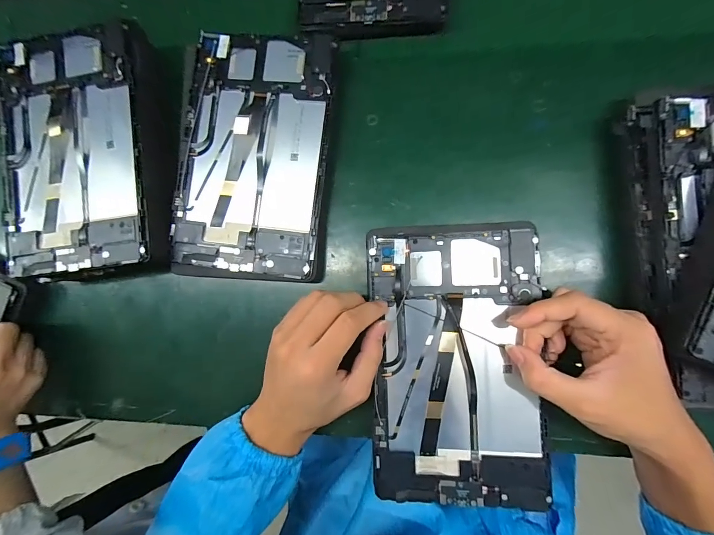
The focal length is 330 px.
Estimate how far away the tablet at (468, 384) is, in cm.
30.0
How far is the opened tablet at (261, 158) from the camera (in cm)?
33.3
